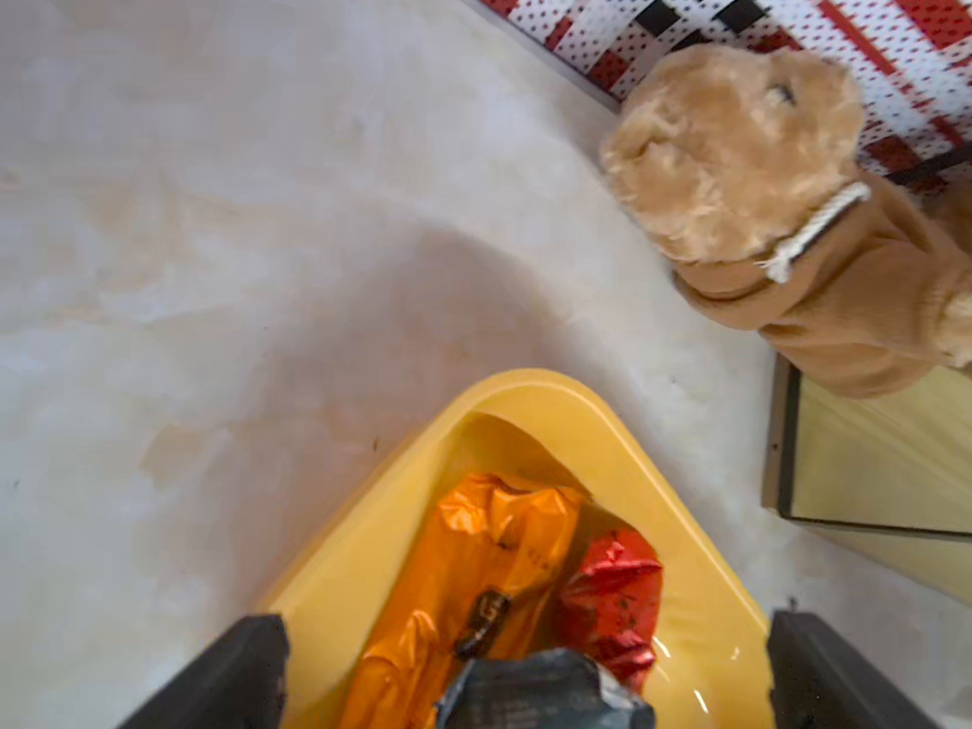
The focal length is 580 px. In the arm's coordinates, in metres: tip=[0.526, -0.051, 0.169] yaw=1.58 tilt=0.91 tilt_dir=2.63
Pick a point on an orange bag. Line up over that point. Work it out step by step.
Orange bag: at (489, 550)
Going straight down, the gripper lands at: (307, 565)
Gap right in the picture ≈ 0.067 m
Gap up in the picture ≈ 0.003 m
Picture right, in the arm's axes = (cos(yaw), sin(yaw)) = (cos(1.58), sin(1.58)) = (-0.009, 1.000)
Picture up, in the arm's axes = (-sin(yaw), cos(yaw)) = (-1.000, -0.009)
Move = gap right · picture right + gap up · picture up = 0.067 · (-0.009, 1.000) + 0.003 · (-1.000, -0.009) = (-0.004, 0.067) m
Goal = tip + move = (0.526, -0.051) + (-0.004, 0.067) = (0.522, 0.016) m
Length of the move = √((-0.004)² + 0.067²) = 0.067 m
Already lined up (within 0.02 m)? 0.067 ≥ 0.02, so no
